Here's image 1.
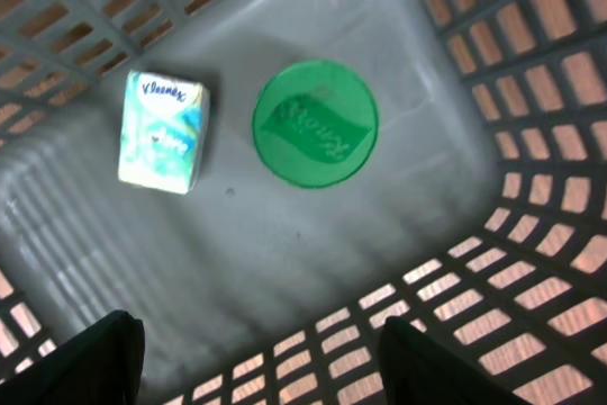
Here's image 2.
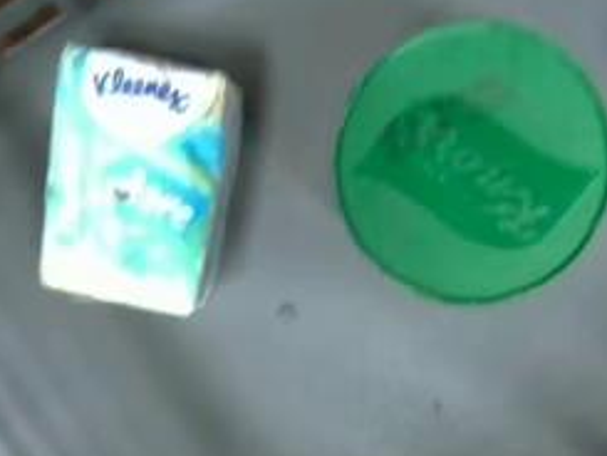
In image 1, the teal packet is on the left.
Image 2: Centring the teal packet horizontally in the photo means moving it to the right.
